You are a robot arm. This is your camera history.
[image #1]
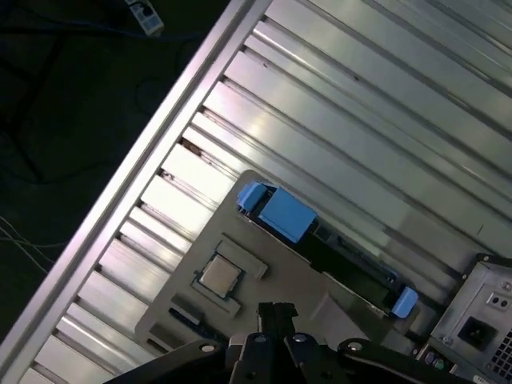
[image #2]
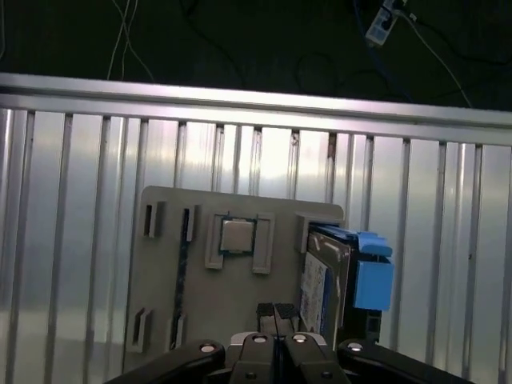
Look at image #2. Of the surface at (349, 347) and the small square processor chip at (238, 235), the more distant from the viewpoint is the small square processor chip at (238, 235).
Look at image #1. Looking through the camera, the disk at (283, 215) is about 176 mm away.
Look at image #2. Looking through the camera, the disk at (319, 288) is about 232 mm away.
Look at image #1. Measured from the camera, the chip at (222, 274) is 316 mm away.
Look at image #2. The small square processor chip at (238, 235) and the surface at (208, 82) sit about 991 mm from each other.
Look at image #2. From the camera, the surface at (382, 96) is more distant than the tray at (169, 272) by 867 mm.
